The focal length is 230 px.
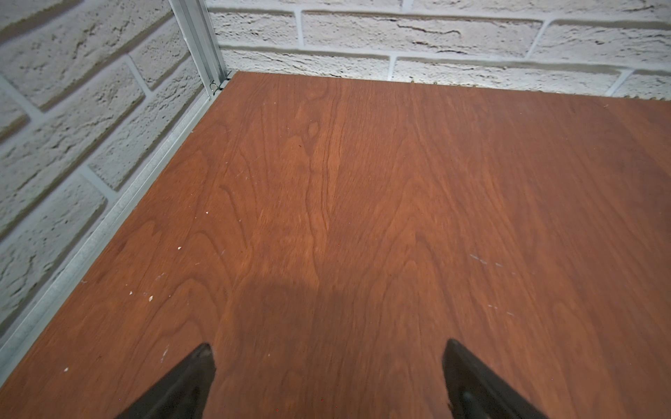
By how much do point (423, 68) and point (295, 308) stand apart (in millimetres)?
360

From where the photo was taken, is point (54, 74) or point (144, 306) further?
point (54, 74)

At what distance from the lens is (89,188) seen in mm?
237

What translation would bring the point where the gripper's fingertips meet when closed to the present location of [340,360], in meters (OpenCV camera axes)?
(0.005, 0.037, 0.053)

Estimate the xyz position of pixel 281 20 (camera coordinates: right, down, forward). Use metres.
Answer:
(-0.073, -0.260, 0.338)

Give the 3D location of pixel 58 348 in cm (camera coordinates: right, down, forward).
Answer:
(-18.3, 8.6, 15.7)

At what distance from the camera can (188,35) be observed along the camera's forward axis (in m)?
0.334

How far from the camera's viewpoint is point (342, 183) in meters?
0.231

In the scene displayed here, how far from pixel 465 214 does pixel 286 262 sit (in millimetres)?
161

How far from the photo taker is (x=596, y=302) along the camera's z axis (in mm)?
165

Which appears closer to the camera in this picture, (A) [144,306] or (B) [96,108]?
(A) [144,306]

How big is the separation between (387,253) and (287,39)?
13.40 inches

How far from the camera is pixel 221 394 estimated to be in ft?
0.459

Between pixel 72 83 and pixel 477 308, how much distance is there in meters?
0.387

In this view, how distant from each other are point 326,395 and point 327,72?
1.282 feet

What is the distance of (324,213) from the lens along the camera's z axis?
212mm

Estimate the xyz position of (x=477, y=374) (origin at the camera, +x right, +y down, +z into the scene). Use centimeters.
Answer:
(4.6, 4.7, 7.3)

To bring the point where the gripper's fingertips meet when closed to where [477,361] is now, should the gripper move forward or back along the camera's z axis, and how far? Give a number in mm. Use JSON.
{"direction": "back", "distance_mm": 17}

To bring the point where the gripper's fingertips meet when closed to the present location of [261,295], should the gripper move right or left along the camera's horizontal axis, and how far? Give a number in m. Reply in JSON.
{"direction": "left", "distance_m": 0.052}

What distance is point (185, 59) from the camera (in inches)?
13.38

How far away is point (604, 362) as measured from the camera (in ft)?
0.477

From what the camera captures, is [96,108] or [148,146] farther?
[148,146]

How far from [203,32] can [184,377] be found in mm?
424

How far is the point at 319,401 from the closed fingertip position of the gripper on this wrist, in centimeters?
6.8

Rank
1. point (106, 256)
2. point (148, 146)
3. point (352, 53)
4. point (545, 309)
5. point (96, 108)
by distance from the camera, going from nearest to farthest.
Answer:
point (545, 309)
point (106, 256)
point (96, 108)
point (148, 146)
point (352, 53)

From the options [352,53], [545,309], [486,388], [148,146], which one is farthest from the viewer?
[352,53]

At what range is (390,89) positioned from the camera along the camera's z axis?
0.324m
